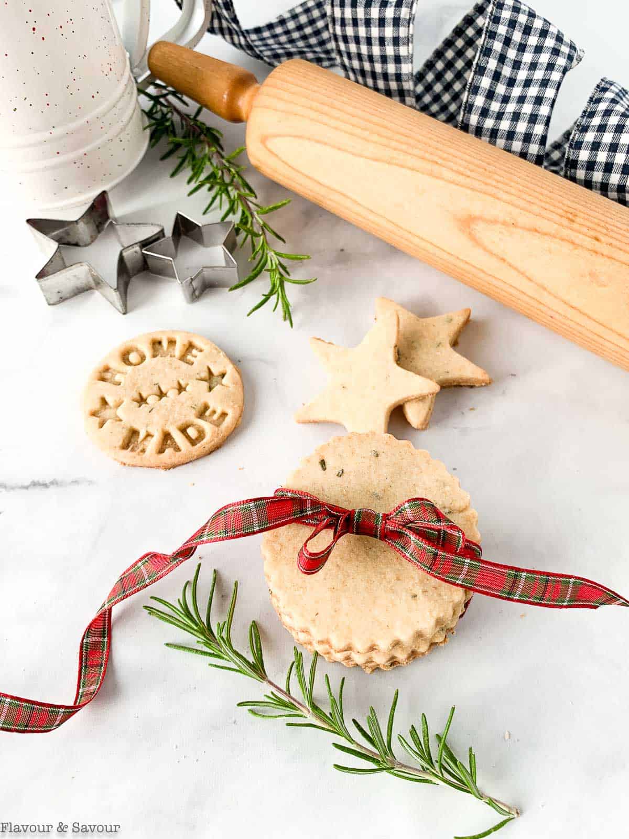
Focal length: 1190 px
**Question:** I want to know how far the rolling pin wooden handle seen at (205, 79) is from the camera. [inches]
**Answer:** about 22.0 in

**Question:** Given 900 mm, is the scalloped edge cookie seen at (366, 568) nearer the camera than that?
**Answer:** yes

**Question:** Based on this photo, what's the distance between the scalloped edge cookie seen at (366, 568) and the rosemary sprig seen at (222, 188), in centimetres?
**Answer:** about 20.4 cm

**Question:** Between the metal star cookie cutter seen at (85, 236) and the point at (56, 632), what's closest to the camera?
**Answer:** the point at (56, 632)

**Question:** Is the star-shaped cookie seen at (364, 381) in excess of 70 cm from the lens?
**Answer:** no

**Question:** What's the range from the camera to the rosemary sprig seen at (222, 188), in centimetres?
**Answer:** about 55.2 cm

